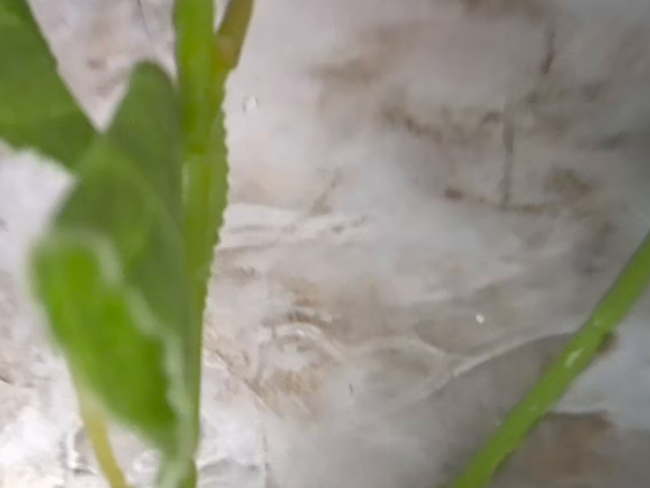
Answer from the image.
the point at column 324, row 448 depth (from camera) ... 14.7 cm
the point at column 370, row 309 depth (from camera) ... 15.3 cm
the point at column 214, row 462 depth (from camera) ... 14.7 cm
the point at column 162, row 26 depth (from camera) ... 17.3 cm
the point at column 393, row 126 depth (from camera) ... 16.3 cm
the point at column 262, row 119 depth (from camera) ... 16.5 cm
